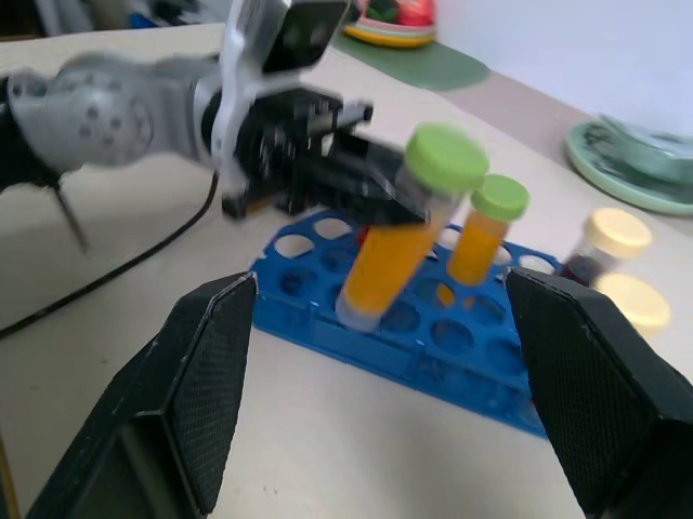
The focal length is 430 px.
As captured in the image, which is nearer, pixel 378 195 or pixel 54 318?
pixel 378 195

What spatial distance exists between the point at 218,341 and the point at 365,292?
0.172 meters

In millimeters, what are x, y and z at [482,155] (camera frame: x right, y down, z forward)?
(60, -47, 190)

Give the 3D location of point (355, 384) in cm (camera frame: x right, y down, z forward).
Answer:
(0.7, 8.1, 28.2)

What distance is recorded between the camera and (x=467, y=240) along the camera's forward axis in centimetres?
28.0

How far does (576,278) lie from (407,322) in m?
0.110

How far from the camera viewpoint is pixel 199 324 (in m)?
0.070

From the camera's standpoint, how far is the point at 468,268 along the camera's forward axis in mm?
291

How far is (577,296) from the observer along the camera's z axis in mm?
77

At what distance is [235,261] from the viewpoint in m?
0.344

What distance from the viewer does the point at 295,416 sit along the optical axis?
0.260 metres

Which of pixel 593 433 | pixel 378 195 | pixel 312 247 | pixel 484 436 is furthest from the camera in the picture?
pixel 312 247

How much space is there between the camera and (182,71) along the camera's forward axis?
9.01 inches

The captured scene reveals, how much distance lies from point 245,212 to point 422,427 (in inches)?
6.60

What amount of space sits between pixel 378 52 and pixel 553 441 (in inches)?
29.90

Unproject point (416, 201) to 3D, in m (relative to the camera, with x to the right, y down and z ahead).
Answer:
(0.032, -0.026, 0.192)

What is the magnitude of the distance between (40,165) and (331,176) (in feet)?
0.578

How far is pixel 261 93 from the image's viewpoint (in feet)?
0.703

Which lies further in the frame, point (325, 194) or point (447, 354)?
point (447, 354)

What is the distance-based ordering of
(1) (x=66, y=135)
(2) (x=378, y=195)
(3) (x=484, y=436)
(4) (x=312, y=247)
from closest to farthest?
(2) (x=378, y=195) → (1) (x=66, y=135) → (3) (x=484, y=436) → (4) (x=312, y=247)

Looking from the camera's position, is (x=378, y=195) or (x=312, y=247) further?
(x=312, y=247)

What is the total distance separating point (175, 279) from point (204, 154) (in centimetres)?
12.2

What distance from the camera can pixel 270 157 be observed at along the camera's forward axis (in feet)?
0.696
